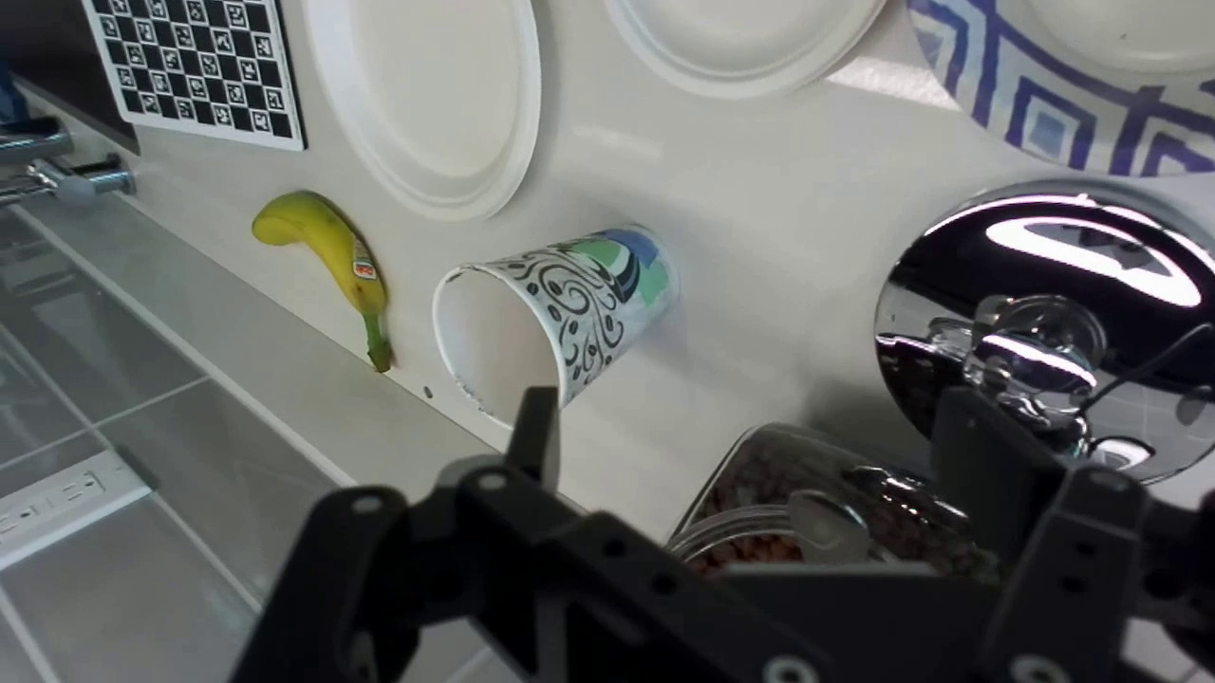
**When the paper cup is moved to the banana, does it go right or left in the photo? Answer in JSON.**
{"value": "left"}

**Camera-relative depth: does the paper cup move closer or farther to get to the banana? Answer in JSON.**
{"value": "farther"}

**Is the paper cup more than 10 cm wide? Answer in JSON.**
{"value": false}

